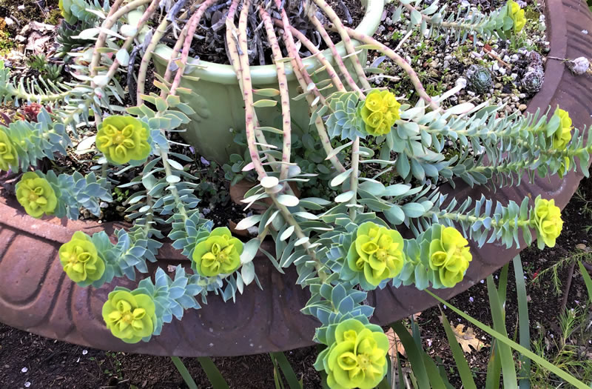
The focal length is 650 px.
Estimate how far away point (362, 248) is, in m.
0.555
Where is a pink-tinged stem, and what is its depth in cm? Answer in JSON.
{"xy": [283, 91], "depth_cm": 65.6}
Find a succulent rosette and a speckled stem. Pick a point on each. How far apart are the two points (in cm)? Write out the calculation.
Succulent rosette: pixel (374, 255), depth ~ 55.6 cm
Speckled stem: pixel (340, 89), depth ~ 65.8 cm
Difference across the image ~ 15.9 cm
Depth difference = 65.8 - 55.6 = 10.2 cm
Straight-line distance = sqrt(difference across the image**2 + depth difference**2) = sqrt(15.9**2 + 10.2**2) = 18.9 cm
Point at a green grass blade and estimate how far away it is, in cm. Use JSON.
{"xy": [502, 330], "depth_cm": 77.3}
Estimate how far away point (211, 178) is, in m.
0.817
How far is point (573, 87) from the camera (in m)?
0.832
